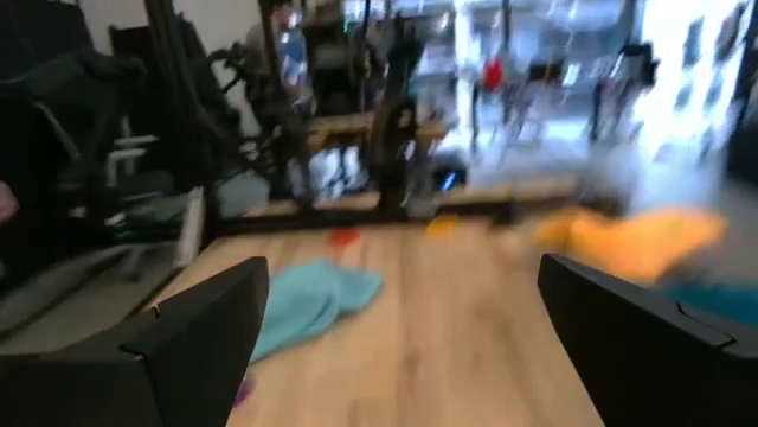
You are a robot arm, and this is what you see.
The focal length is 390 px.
Query: What move in the plane at right angles to the fingers makes the tool tip face the teal cloth at pixel (320, 291) head-on?
Result: 8.1 centimetres to the left, then 20.2 centimetres down
Query: What distance is the teal cloth at pixel (320, 291) from the camera at?
Result: ~47.2 centimetres
